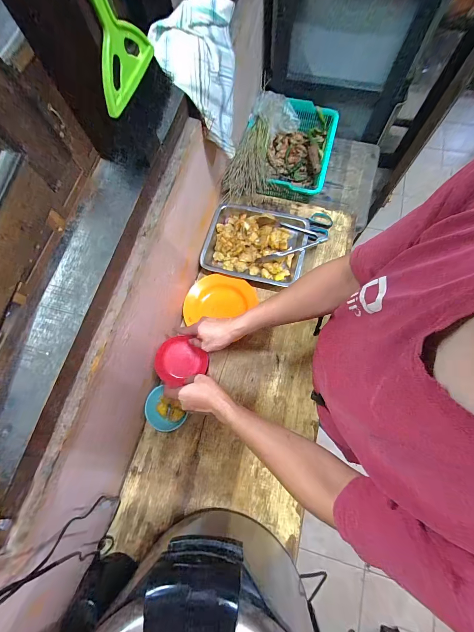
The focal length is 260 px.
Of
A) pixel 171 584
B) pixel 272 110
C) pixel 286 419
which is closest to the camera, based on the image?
pixel 171 584

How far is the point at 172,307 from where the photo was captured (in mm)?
677

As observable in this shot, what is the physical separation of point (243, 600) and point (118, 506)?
1.414ft

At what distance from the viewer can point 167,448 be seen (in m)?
0.69

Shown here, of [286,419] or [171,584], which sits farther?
[286,419]

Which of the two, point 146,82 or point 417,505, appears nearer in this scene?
point 417,505

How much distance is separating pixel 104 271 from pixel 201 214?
496 mm

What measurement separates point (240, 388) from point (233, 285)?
0.30 m

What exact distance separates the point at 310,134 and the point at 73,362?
116.0cm

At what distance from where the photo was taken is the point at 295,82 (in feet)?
3.22

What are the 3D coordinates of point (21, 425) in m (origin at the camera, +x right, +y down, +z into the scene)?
(-0.302, 0.153, 0.370)

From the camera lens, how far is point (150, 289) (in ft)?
1.83

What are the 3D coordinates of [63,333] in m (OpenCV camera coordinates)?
(-0.265, 0.026, 0.403)

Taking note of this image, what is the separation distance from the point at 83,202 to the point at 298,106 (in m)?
0.94

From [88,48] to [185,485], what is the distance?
32.57 inches

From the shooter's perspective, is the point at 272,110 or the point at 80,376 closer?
the point at 80,376

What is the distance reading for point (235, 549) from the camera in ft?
1.31

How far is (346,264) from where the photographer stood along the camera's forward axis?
0.46 meters

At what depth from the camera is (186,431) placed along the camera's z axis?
0.70 m

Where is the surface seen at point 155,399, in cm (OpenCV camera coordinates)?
(-21.2, 21.6, 68.8)

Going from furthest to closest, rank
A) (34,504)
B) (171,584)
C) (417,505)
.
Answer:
(34,504), (171,584), (417,505)

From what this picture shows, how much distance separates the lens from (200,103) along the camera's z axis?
1.843 feet

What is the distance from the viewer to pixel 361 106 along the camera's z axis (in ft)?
3.29
